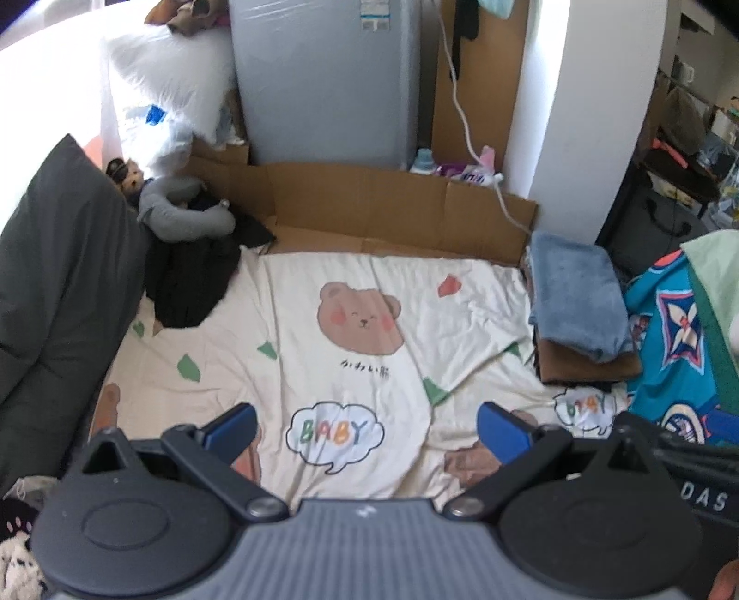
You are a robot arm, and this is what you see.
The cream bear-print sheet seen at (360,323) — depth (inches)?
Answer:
approx. 29.2 inches
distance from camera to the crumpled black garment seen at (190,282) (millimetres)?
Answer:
approx. 736 millimetres
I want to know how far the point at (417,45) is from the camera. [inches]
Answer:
approx. 25.3 inches
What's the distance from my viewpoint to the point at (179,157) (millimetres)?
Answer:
approx. 777 millimetres
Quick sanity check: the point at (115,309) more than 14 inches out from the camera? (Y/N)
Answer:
Y
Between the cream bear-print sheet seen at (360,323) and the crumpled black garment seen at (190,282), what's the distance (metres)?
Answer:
approx. 0.424 metres
